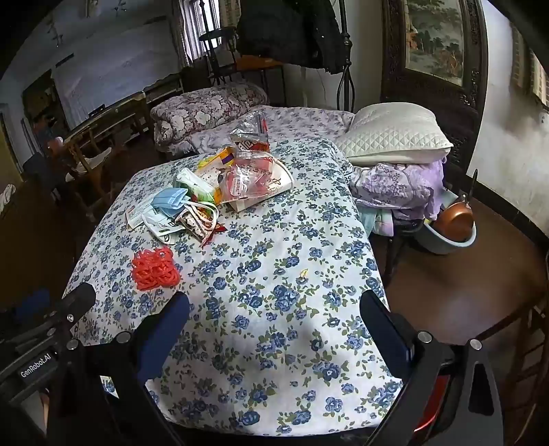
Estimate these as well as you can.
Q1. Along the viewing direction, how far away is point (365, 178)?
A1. ~0.493 m

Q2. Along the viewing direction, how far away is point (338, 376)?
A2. ~0.142 m

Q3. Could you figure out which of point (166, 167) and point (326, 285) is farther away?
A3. point (166, 167)

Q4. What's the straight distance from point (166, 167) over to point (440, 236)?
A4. ~0.928 m

